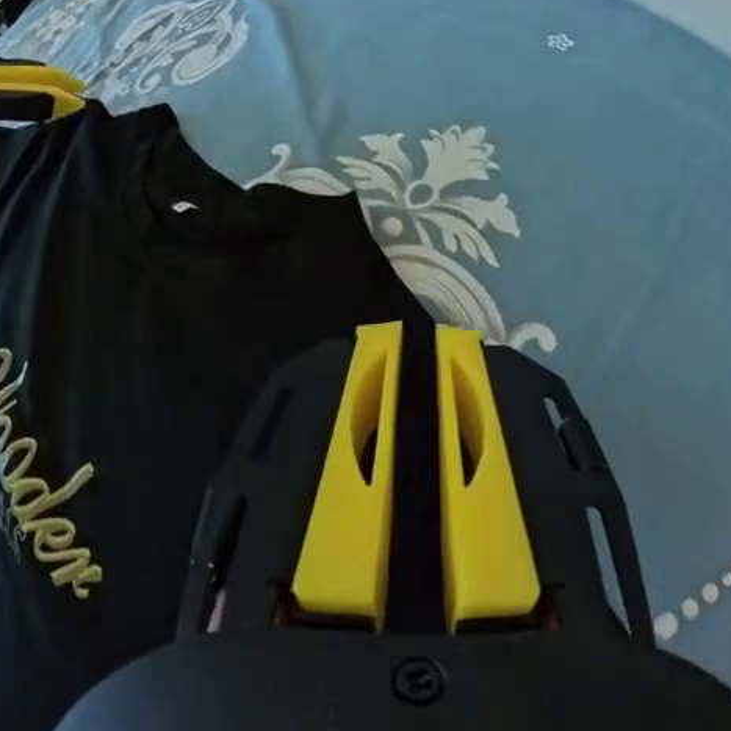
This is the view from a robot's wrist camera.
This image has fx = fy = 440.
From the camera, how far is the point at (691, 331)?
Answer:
Approx. 22.8 centimeters.
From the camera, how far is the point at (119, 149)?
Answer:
Approx. 35.5 centimeters.
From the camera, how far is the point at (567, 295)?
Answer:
Approx. 25.2 centimeters.
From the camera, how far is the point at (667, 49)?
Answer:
Approx. 28.3 centimeters.
